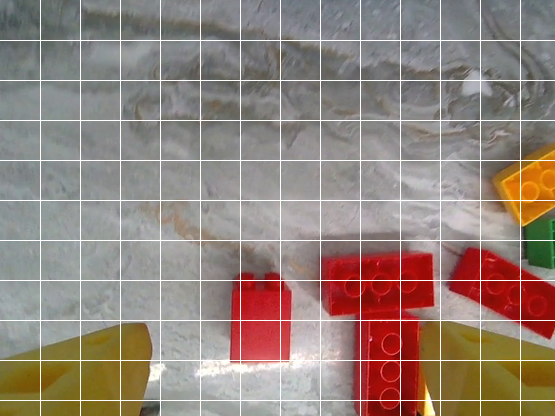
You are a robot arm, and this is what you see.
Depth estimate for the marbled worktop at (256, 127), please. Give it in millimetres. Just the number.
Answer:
217
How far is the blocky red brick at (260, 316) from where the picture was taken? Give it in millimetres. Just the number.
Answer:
186
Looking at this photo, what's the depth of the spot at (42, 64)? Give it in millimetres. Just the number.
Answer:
202
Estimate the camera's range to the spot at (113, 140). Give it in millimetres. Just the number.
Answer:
207
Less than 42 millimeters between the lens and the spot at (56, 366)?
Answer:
nope
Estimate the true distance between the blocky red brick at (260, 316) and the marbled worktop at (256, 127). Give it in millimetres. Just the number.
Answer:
111
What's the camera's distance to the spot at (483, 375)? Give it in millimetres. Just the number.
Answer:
65
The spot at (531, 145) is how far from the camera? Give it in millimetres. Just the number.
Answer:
240
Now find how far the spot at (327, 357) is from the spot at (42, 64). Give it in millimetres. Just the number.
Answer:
245
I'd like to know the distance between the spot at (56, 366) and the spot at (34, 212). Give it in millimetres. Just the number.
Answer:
165
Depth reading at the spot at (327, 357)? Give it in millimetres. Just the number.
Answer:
222
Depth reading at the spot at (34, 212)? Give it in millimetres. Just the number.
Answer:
202
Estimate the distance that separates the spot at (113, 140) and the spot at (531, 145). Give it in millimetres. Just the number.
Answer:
273
